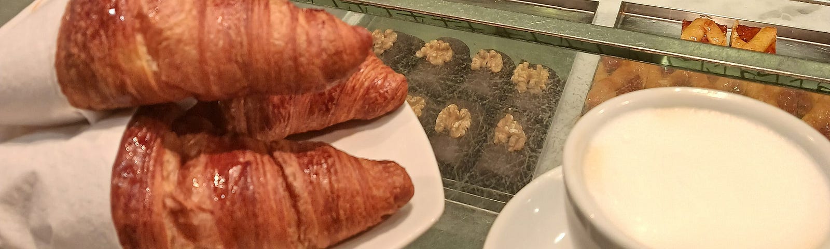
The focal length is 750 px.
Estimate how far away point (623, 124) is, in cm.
33.4
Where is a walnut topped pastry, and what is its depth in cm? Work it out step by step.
Pixel: (396, 49)
Endpoints: (372, 36), (417, 60)
Size in pixels = √((417 - 372)² + (60 - 36)²) = 51 px
Actual size ≈ 3.4 cm
Distance from the camera = focal length × actual size / size in pixels = 750 × 3.4 / 51 = 50.0 cm
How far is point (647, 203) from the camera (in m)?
0.306
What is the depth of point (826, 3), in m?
0.636
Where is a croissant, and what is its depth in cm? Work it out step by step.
Pixel: (320, 106)
Endpoints: (227, 125), (406, 84)
Size in pixels = √((406 - 227)² + (125 - 84)²) = 184 px
Actual size ≈ 9.7 cm
Distance from the camera = focal length × actual size / size in pixels = 750 × 9.7 / 184 = 39.5 cm
